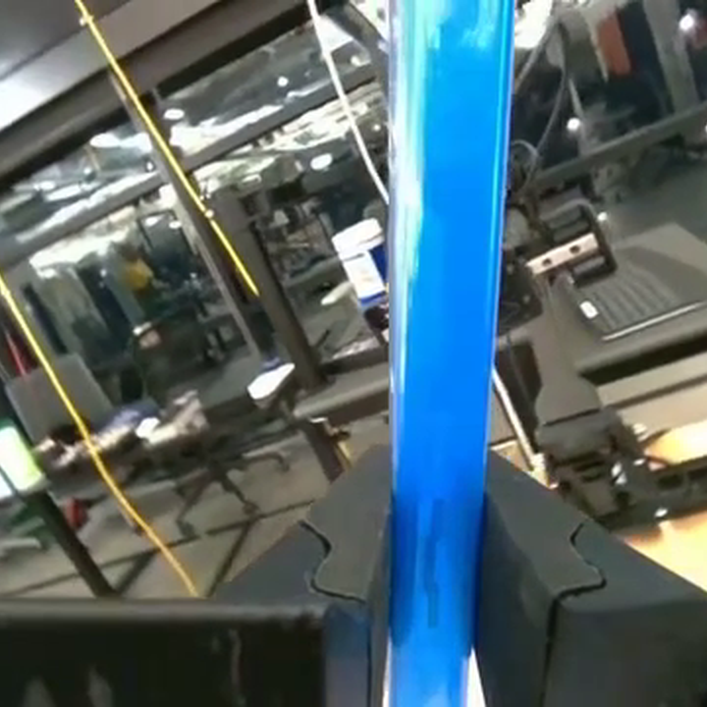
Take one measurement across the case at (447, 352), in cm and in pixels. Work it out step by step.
True size ≈ 1.3 cm
Endpoints: (391, 352), (493, 353)
Size in pixels = sqrt((493 - 391)^2 + (353 - 352)^2) = 102 px
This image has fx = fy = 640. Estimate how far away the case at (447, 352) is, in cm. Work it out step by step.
Distance from the camera = focal length * true size / size in pixels = 640 * 1.3 / 102 = 8.2 cm
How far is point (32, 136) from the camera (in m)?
3.326
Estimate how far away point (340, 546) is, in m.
0.069
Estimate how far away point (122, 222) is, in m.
3.654
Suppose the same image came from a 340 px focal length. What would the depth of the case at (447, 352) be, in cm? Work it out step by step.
Distance from the camera = focal length * true size / size in pixels = 340 * 1.3 / 102 = 4.3 cm
